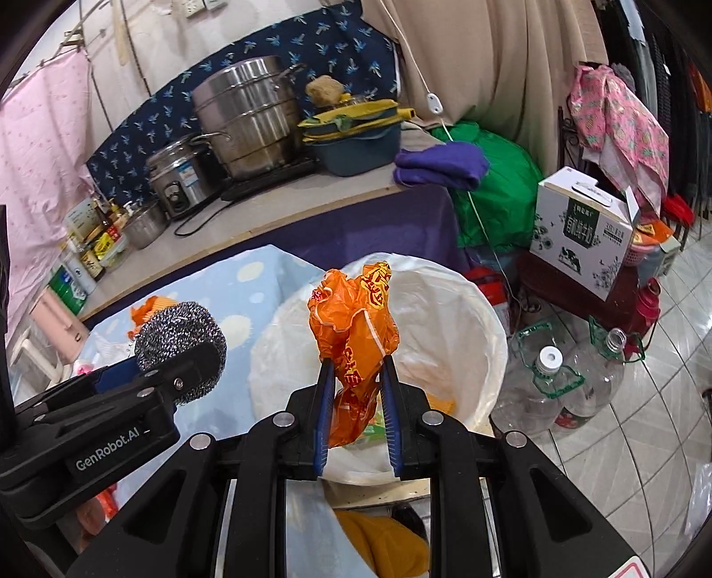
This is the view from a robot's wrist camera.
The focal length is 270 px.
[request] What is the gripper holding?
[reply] A crumpled orange plastic wrapper
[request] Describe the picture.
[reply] A black gripper holds a crumpled orange wrapper over a bin with a white liner in a cluttered kitchen area, with steel pots on a counter, large clear bottles on a tiled floor and clothes hanging at the right.
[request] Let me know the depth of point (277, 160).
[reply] 25.4 inches
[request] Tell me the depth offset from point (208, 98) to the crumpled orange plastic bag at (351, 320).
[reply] -14.2 inches
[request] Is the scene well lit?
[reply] Yes, bright and clear
